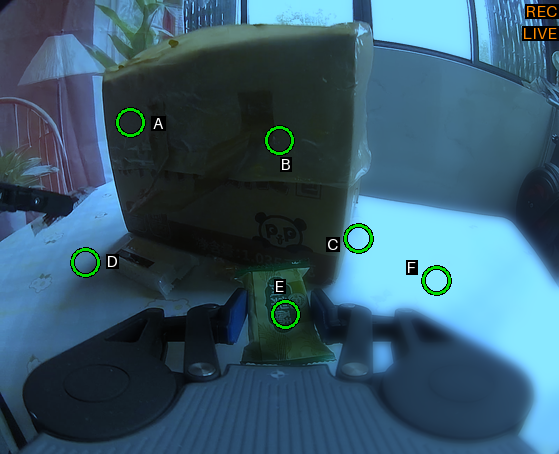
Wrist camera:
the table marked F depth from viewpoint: 9.2 inches
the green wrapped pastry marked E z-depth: 4.9 inches
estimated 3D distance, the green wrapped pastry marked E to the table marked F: 7.7 inches
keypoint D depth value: 10.5 inches
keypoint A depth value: 9.2 inches
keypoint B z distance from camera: 7.3 inches
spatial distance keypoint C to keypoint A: 11.8 inches
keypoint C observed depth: 12.3 inches
